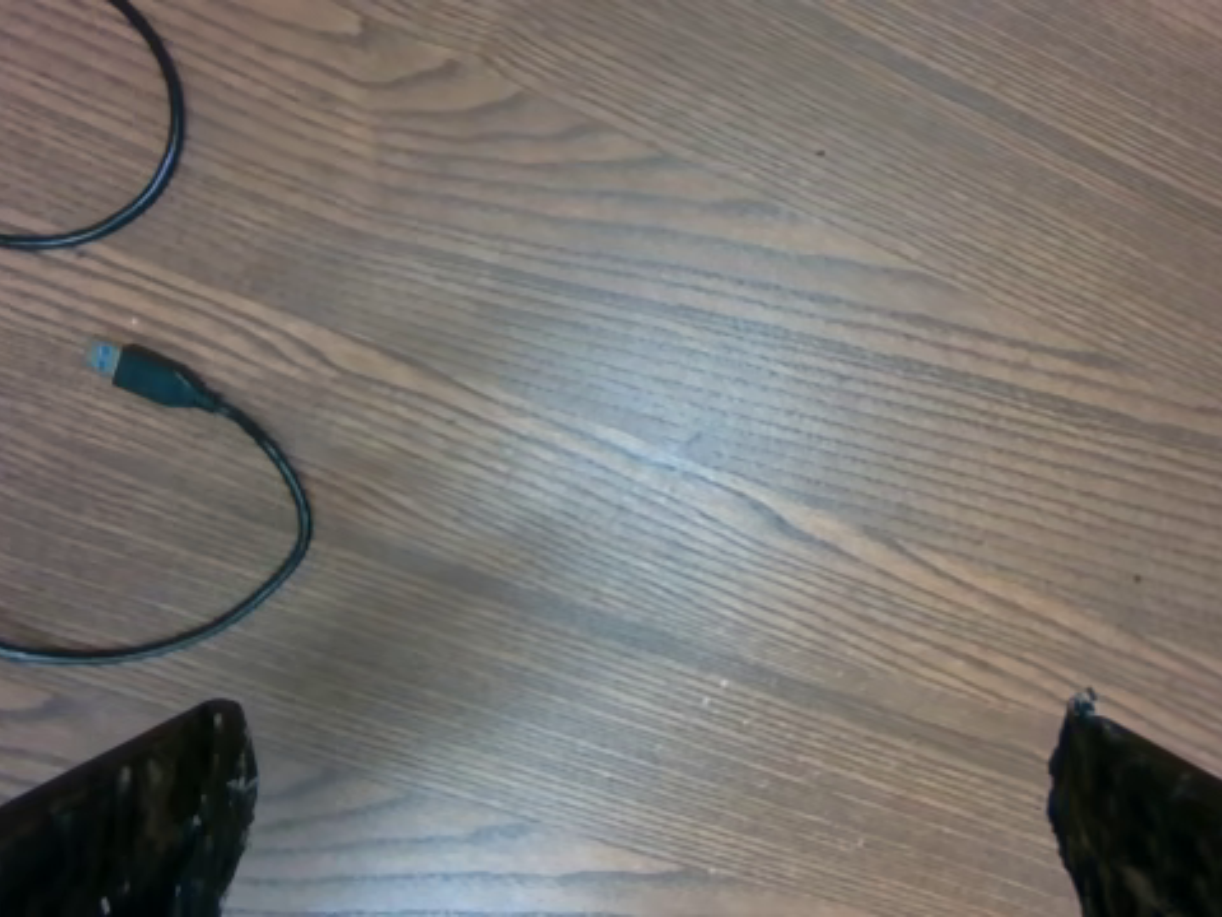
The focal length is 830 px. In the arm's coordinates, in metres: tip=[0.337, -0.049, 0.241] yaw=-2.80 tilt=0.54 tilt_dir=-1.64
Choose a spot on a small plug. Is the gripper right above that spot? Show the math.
Small plug: pixel (143, 370)
Where the gripper would land: (518, 564)
Error right in the image ≈ -0.137 m
Error up in the image ≈ 0.072 m
Image right, in the arm's axes = (cos(yaw), sin(yaw)) = (cos(-2.80), sin(-2.80)) = (-0.942, -0.335)
Image up, in the arm's axes = (-sin(yaw), cos(yaw)) = (0.335, -0.942)
Move = error right × image right + error up × image up = -0.137 × (-0.942, -0.335) + 0.072 × (0.335, -0.942) = (0.153, -0.022) m
Target = tip + move = (0.337, -0.049) + (0.153, -0.022) = (0.490, -0.071) m
Distance to move = √(0.153² + (-0.022)²) = 0.155 m
Lined up (within 0.02 m)? 0.155 ≥ 0.02, so no
